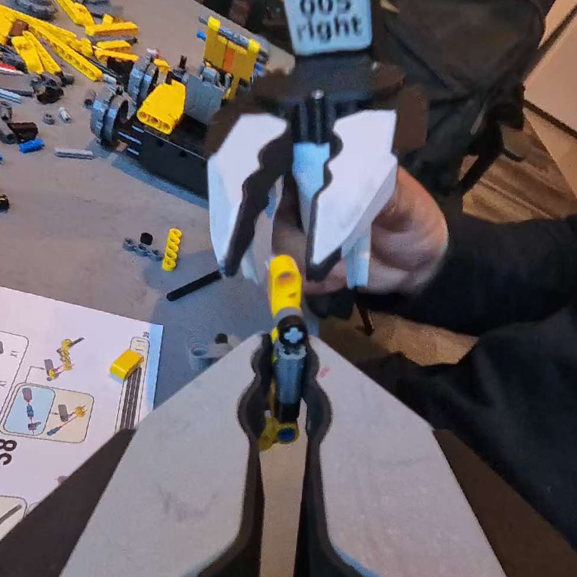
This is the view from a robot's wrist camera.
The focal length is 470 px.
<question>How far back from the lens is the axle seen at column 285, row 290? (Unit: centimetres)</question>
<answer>It's roughly 12.2 centimetres from the lens.</answer>
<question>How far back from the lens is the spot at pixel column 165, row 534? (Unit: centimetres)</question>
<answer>It's roughly 6.7 centimetres from the lens.</answer>
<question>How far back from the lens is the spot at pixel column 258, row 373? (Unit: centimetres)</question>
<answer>It's roughly 11.3 centimetres from the lens.</answer>
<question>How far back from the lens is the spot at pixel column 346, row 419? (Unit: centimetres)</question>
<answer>It's roughly 9.4 centimetres from the lens.</answer>
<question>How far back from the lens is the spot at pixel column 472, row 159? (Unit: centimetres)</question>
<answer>It's roughly 291.4 centimetres from the lens.</answer>
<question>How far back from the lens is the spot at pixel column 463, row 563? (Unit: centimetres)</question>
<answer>It's roughly 6.3 centimetres from the lens.</answer>
